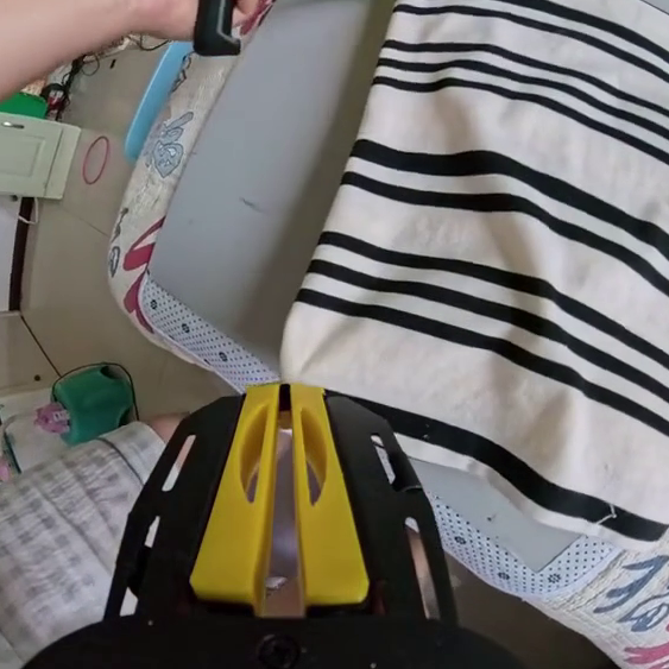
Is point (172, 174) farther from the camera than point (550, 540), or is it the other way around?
point (172, 174)
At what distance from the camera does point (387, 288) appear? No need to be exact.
20 cm
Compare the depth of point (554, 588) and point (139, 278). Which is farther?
point (139, 278)
